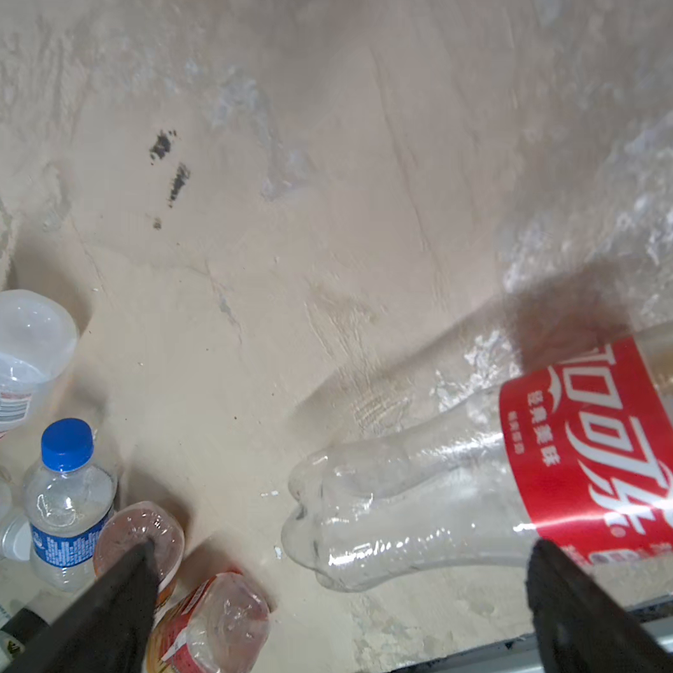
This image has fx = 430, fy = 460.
Question: Gust hitting the red-capped white bottle at (631, 416) on its outward-facing side: would it move right or left in the photo?
Answer: left

Question: If the robot visits the blue cap at (66, 443) first and then the red-capped white bottle at (631, 416), which way does it travel between them, right or left?
Answer: right

Question: Facing the lens head-on, would the blue cap at (66, 443) be off to your right or left?
Answer: right

Question: With fake shallow focus locked on the nearest part of the scene, which of the blue cap at (66, 443) or the red-capped white bottle at (631, 416) would look crisper?
Answer: the red-capped white bottle

